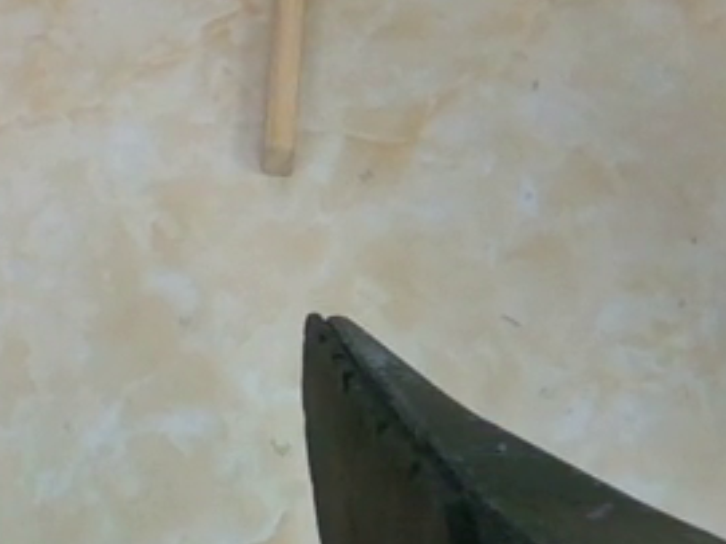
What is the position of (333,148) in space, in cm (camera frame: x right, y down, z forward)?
(-1.4, -5.3, 50.7)

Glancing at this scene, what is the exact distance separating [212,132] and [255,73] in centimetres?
3.6

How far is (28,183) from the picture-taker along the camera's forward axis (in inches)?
18.97

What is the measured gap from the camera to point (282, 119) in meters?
0.48

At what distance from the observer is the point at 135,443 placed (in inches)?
17.59

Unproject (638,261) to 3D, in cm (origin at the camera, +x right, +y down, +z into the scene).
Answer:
(10.6, -0.5, 50.4)

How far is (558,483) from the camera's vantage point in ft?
0.33

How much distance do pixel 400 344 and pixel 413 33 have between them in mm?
147

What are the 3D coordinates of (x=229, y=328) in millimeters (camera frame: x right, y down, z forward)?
(-55, 23, 470)

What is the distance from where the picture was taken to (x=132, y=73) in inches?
20.04

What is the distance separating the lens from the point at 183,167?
0.49 m

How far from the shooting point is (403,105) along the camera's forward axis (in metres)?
0.52

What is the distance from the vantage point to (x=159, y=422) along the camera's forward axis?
0.45m

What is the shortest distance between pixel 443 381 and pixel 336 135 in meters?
0.12

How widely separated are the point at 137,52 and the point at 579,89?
0.634 ft

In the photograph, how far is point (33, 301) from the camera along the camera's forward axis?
1.517ft
